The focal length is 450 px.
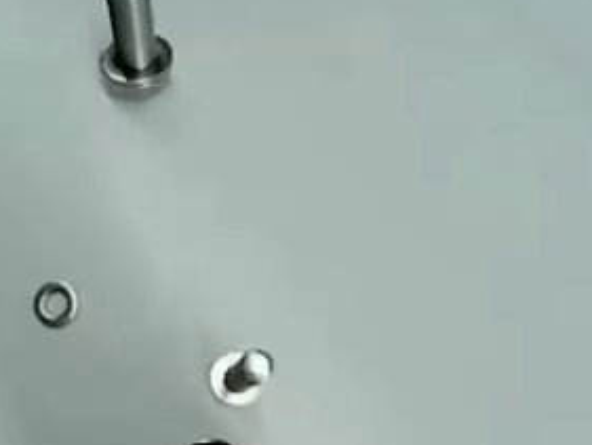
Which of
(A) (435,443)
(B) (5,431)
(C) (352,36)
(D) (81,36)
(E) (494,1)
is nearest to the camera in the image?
(B) (5,431)

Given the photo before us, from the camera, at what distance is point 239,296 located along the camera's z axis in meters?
0.180

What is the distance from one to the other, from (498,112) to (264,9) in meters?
0.160

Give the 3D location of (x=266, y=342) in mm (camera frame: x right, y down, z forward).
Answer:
(-11, 48, 175)

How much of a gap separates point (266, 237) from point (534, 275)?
5.90 inches

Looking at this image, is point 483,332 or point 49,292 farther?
point 483,332

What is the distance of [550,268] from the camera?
0.226 metres

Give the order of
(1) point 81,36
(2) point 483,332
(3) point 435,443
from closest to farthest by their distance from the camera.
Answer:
(3) point 435,443
(2) point 483,332
(1) point 81,36

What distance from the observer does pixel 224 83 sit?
0.737ft

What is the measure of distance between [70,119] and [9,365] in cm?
12.4

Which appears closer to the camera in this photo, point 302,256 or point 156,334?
point 156,334

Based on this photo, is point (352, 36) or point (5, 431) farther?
point (352, 36)

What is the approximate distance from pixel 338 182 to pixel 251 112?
55mm

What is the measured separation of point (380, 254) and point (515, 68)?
0.673 feet

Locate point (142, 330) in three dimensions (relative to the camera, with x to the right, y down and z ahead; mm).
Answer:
(-60, 43, 166)

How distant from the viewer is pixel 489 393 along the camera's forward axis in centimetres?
18.8

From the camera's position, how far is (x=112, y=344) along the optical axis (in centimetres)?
16.1

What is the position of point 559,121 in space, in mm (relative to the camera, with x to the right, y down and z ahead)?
(198, -77, 282)

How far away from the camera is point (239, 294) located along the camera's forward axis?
7.11 inches

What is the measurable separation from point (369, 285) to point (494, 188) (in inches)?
4.04

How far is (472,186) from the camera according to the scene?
0.233 m

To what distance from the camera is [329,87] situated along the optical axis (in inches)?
9.38

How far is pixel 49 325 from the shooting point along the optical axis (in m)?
0.157
